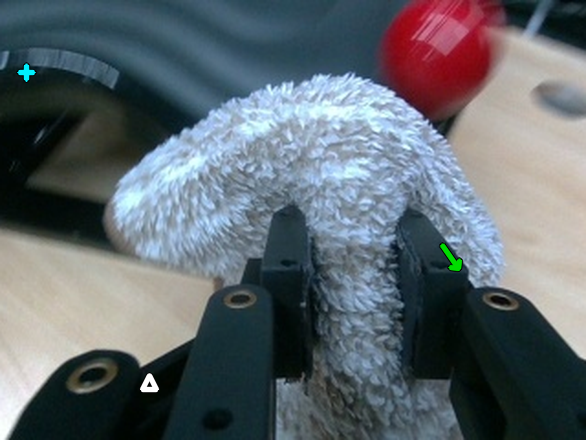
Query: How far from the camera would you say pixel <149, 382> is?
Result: 0.063 m
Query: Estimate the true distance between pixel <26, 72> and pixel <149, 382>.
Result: 0.154 m
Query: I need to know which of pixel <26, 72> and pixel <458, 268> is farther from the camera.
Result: Pixel <26, 72>
